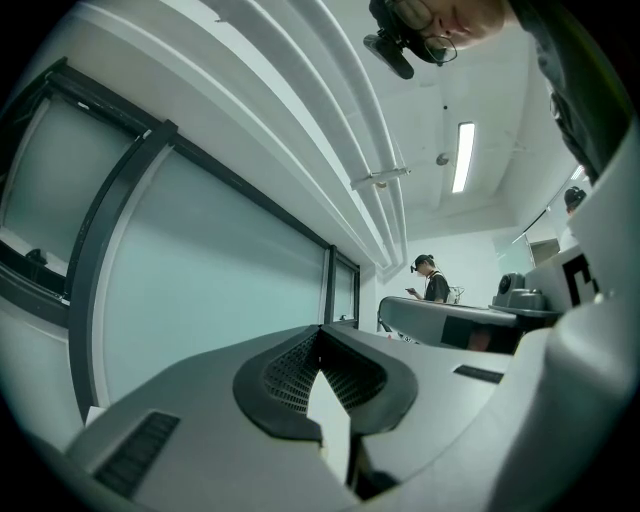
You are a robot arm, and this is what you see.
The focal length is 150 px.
What is the Euclidean distance between the person at (434, 282) and point (217, 136)?
70.1 inches
What is the Euclidean distance between point (309, 273) and point (284, 300)?
14.8 inches
What is the Euclidean distance between point (222, 154) and point (198, 287)?
26.0 inches
What is the Euclidean distance between point (301, 219) and point (296, 175)?
17.4 inches
Of the two, the person at (434, 282) and point (217, 136), which one is farther back?
the person at (434, 282)
From where this photo was taken, how far away is point (284, 300)?
41.7 inches
I need to know which of point (296, 175) and point (301, 219) is farther from the camera.
point (301, 219)
